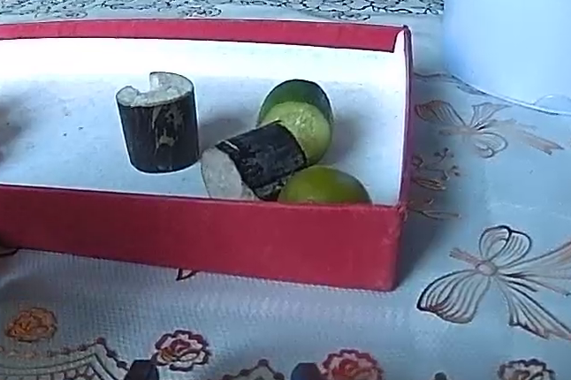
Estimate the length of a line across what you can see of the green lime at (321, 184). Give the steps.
True size ≈ 2.7 cm
Edge pixels: (285, 184), (362, 184)
Size in pixels = 362 - 285 = 77 px
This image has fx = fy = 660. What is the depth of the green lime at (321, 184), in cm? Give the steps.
Depth = focal length × true size / size in pixels = 660 × 2.7 / 77 = 23.1 cm
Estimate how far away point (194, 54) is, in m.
0.385
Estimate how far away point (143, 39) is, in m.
0.391
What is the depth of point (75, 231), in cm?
23.8
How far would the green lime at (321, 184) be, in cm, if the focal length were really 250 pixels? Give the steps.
Depth = focal length × true size / size in pixels = 250 × 2.7 / 77 = 8.8 cm
